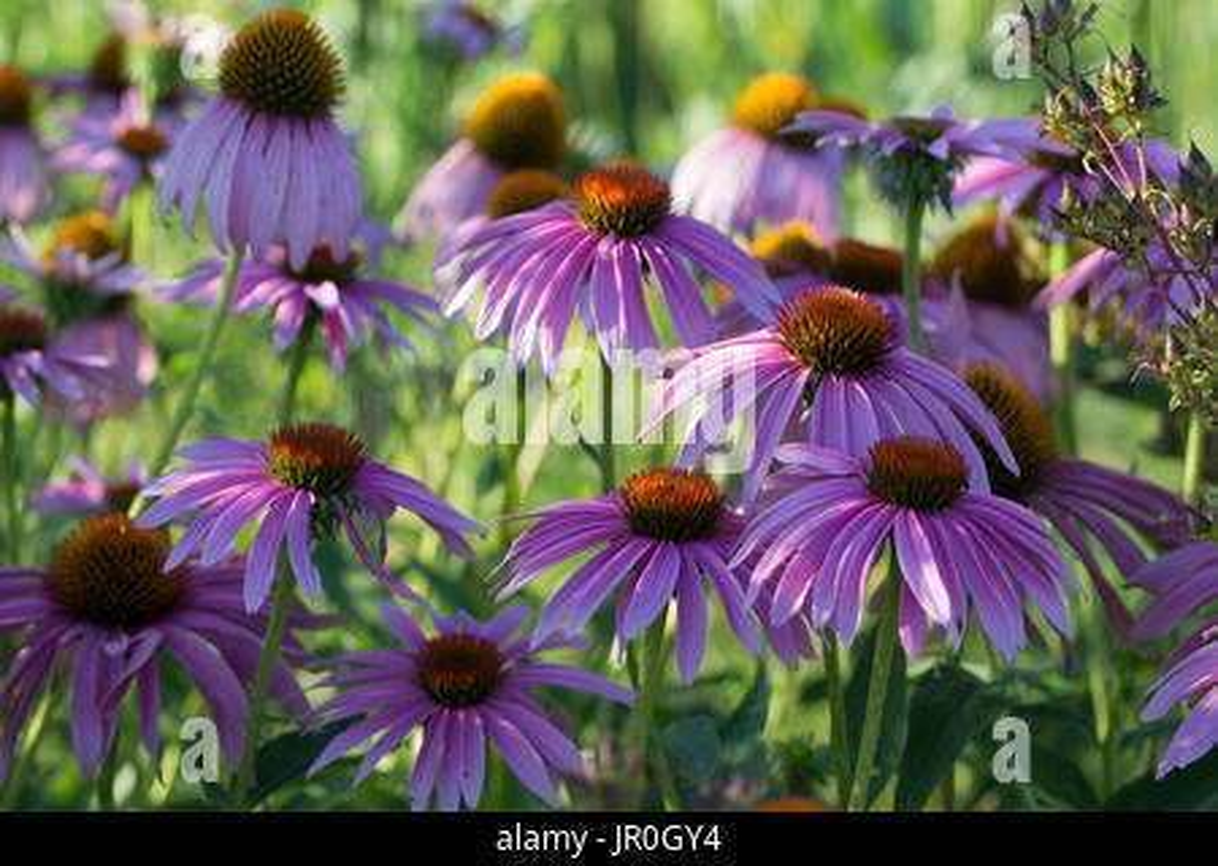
Which has more distance from the camera: the spot at (989, 277) or the spiny disc florets at (115, 575)?
The spot at (989, 277).
What's the range from the camera to the spot at (1130, 502), in inches? Roughly is fine. Say it as you would aloud.
Twenty-three inches.
depth from camera for the spot at (526, 334)
(Unit: inches) Roughly is fine. Say it as you would aloud.
Twenty-two inches.
distance camera the spot at (1013, 531)
(Unit: inches) Roughly is fine. Say it as you would aloud.
Nineteen inches.
Can you estimate how far the spot at (1130, 502) is from the spiny disc florets at (115, 575), in inches? Roughly is fine. Say it as you would aloud.
Ten inches.
